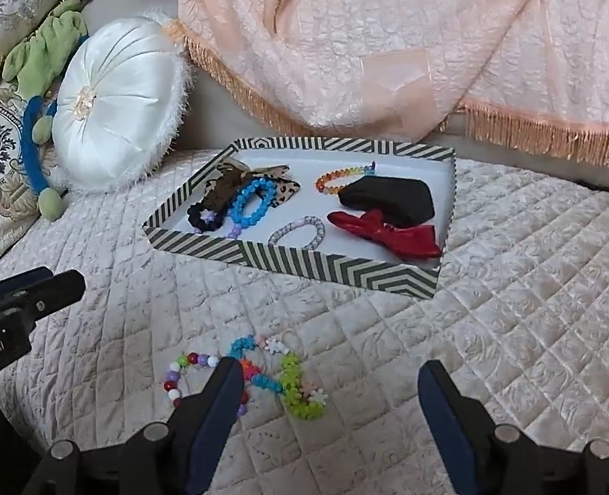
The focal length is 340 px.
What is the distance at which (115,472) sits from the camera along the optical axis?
0.06 m

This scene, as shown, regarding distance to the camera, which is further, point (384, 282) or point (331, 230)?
point (331, 230)

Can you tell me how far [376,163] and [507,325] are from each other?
28.7cm

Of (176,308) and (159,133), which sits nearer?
(176,308)

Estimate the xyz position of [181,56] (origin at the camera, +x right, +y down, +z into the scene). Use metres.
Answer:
(-0.226, -0.348, 0.519)

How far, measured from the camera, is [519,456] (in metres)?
0.06

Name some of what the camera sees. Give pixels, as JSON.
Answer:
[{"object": "round-bead bracelet", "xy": [184, 377]}]

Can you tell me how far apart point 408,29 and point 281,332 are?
41.7 centimetres

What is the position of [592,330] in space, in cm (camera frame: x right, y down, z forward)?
(24.4, 6.5, 20.8)

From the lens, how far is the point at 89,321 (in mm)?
320

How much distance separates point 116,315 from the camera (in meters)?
0.32

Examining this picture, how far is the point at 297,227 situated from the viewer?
37.2cm

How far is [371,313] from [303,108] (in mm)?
324

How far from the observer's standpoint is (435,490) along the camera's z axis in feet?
0.50

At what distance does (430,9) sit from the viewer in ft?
1.18

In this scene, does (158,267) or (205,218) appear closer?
(158,267)

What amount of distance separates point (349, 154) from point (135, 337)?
353 mm

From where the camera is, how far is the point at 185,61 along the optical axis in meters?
0.53
